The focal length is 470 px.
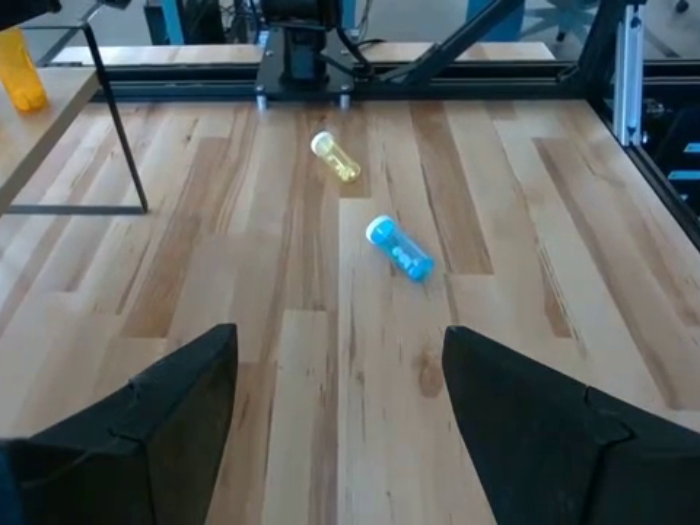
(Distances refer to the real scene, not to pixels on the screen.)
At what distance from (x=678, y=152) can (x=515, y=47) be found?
0.267 m

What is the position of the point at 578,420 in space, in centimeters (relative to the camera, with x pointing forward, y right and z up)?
(6.7, 3.1, -2.2)

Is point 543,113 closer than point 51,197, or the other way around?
point 51,197

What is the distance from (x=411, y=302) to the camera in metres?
0.392

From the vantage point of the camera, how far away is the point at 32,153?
0.276 m

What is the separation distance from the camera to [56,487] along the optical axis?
1.45 inches

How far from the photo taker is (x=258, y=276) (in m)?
0.406

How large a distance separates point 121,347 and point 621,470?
359mm

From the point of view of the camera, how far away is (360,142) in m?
0.557

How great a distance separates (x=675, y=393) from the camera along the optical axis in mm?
346

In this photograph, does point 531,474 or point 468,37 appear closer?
point 531,474

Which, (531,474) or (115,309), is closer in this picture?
(531,474)

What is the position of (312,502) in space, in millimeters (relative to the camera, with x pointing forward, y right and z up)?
(282, -23, -145)

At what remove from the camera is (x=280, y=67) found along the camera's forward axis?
62.8 cm

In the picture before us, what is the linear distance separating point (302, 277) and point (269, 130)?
247 mm

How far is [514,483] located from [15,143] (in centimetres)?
33.0

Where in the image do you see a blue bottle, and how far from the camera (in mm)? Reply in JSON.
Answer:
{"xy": [401, 248], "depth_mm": 414}

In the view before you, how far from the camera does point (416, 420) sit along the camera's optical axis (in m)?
0.321

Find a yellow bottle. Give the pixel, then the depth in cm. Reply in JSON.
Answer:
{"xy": [336, 158], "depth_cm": 50.7}
